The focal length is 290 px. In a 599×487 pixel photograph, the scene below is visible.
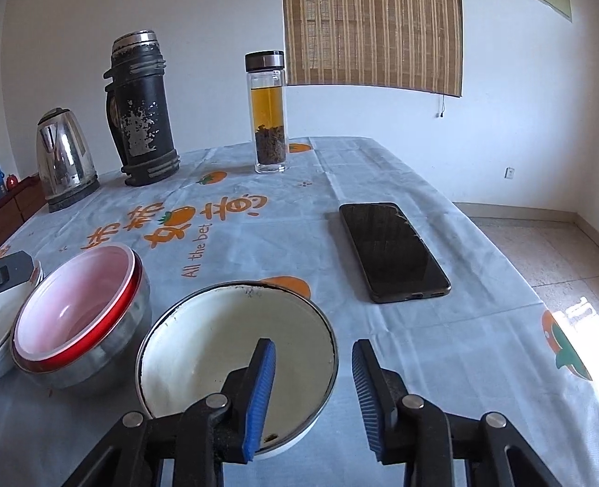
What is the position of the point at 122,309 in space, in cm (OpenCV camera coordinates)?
(-10.2, 3.5, 13.7)

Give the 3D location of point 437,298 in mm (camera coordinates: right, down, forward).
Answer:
(116, 44, 216)

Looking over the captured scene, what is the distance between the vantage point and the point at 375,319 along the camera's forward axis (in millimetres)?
202

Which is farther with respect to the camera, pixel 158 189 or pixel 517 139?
pixel 517 139

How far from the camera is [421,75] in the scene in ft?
4.932

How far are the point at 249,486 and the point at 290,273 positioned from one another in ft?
0.588

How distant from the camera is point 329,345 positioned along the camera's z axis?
132 mm

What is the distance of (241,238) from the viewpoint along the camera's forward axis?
1.010ft

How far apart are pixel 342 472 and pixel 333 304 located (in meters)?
0.129

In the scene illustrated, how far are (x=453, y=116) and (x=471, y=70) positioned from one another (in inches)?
15.69

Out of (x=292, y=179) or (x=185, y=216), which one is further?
(x=292, y=179)

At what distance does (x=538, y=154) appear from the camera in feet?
5.514

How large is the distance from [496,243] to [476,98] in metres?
1.062

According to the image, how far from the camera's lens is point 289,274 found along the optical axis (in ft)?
0.832

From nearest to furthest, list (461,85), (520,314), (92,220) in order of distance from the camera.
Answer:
(520,314) → (92,220) → (461,85)

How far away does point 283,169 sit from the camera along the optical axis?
0.499 metres

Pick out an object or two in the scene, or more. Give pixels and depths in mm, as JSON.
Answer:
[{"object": "black phone", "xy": [394, 251], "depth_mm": 262}, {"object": "white enamel bowl", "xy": [225, 348], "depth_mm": 160}, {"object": "pink bowl", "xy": [76, 297], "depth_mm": 185}]

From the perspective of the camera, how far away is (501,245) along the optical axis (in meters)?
1.658
